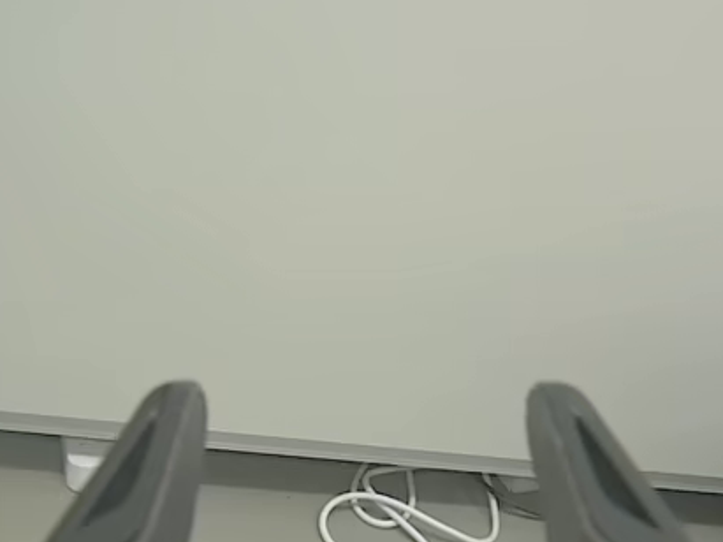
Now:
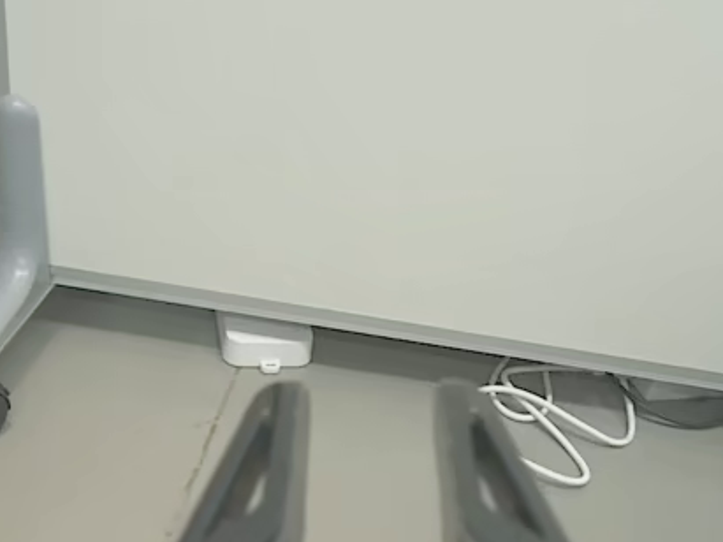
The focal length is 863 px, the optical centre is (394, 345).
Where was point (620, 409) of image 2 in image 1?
[484, 505]
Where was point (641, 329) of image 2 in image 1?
[495, 428]
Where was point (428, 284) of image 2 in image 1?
[276, 396]
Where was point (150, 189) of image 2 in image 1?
out of view
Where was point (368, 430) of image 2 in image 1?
out of view
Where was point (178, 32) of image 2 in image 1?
out of view
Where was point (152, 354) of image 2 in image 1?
out of view
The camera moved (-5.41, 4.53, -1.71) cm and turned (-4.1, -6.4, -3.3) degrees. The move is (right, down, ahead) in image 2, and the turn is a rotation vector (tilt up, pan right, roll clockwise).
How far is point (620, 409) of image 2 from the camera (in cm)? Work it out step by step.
Same point in image 1: (484, 505)
Lens distortion: small
Without the rotation = (484, 505) rotated by (4.1, 6.4, 3.3) degrees = (574, 452)
Disparity in x = 574 - 620 = -46 px
Pixels from centre = 574 - 394 = 180 px
Depth = (focal length × move right - pixels from centre × move ahead) / disparity = (863 × (-5.41) - 180 × (-1.71)) / (-46) = (-4668.83 - (-307.8)) / (-46) = -4361.03 / (-46) = 94.8 cm
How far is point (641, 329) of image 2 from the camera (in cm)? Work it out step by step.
Same point in image 1: (495, 428)
Lens distortion: small
Without the rotation = (495, 428) rotated by (4.1, 6.4, 3.3) degrees = (590, 376)
Disparity in x = 590 - 641 = -51 px
Pixels from centre = 590 - 394 = 196 px
Depth = (focal length × move right - pixels from centre × move ahead) / disparity = (863 × (-5.41) - 196 × (-1.71)) / (-51) = (-4668.83 - (-335.16)) / (-51) = -4333.67 / (-51) = 85.0 cm
